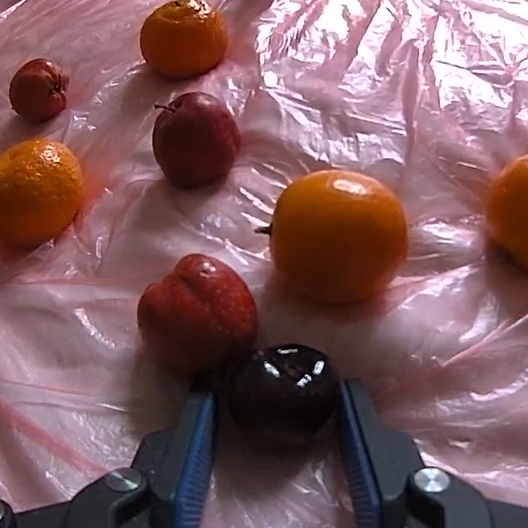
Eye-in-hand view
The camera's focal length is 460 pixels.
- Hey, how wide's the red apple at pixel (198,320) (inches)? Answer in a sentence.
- The true width of the red apple at pixel (198,320) is 1.2 in.
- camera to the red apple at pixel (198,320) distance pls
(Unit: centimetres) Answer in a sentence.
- The red apple at pixel (198,320) sits 11.4 cm from the camera.
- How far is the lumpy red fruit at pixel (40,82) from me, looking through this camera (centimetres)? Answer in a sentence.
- The distance between the lens and the lumpy red fruit at pixel (40,82) is 19.3 cm.
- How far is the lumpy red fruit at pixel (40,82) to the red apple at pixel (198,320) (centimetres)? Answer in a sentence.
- The actual distance between the lumpy red fruit at pixel (40,82) and the red apple at pixel (198,320) is close to 16.4 cm.
